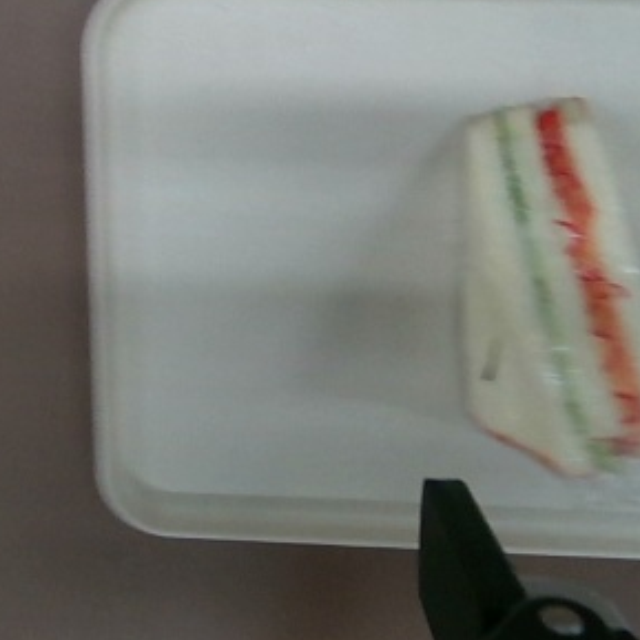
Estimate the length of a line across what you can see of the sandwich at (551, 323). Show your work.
Real span ≈ 14.7 cm
Endpoints: (510, 106), (581, 474)
Apparent span = sqrt((581 - 510)^2 + (474 - 106)^2) = 375 px
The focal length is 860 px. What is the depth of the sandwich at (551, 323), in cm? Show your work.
Depth = focal length * real span / apparent span = 860 * 14.7 / 375 = 33.7 cm
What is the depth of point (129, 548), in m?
0.435
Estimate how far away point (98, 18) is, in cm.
35.6
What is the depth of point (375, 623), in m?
0.440
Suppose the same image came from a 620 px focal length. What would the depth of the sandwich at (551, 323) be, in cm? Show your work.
Depth = focal length * real span / apparent span = 620 * 14.7 / 375 = 24.3 cm
